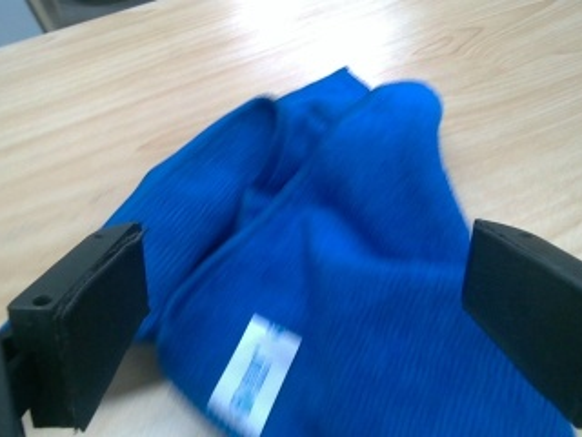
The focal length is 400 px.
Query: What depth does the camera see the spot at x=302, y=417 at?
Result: 141 millimetres.
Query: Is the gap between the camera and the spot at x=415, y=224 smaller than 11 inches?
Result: Yep.
